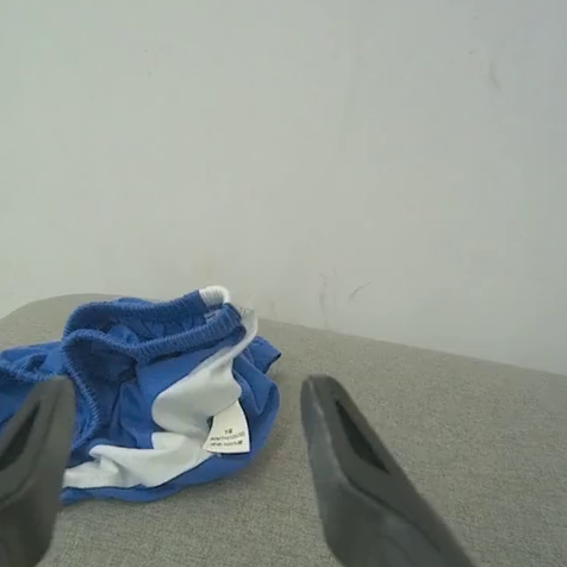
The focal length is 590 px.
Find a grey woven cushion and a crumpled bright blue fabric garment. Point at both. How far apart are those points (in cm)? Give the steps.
Grey woven cushion: pixel (522, 516), depth ~ 31.1 cm
Crumpled bright blue fabric garment: pixel (129, 372), depth ~ 32.8 cm
Gap in the image plane ~ 22.5 cm
Depth gap = 32.8 - 31.1 = 1.7 cm
Straight-line distance = sqrt(gap in the image plane**2 + depth gap**2) = sqrt(22.5**2 + 1.7**2) = 22.6 cm
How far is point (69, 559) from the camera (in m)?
0.284
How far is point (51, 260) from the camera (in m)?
0.780
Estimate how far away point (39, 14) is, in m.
0.642
